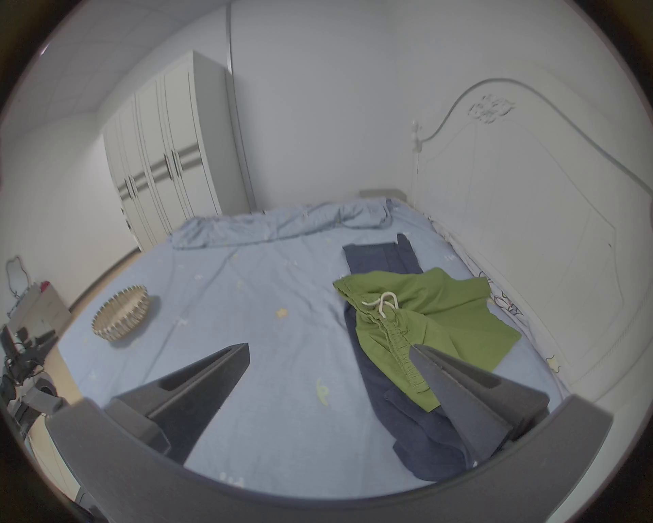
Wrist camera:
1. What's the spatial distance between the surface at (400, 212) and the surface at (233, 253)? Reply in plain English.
Estimated: 94cm.
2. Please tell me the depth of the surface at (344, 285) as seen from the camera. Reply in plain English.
The camera is 46cm from the surface at (344, 285).
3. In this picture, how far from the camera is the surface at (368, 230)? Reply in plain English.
Around 86cm.
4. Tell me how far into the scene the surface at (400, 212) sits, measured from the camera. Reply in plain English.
Approximately 99cm.
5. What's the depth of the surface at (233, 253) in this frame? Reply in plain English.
Depth: 78cm.
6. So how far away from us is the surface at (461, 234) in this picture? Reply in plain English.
64cm, roughly.
